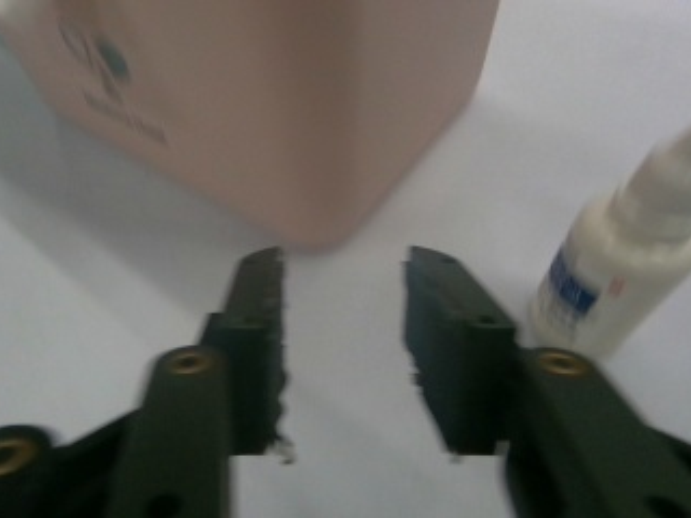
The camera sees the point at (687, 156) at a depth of 11.1 cm.
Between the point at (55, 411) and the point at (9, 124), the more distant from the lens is the point at (9, 124).
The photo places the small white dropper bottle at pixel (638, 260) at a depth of 12.8 cm.
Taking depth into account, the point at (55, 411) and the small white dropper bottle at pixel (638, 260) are 18.8 cm apart.
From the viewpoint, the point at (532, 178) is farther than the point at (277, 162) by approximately 6.3 cm.
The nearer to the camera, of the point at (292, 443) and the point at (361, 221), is the point at (292, 443).
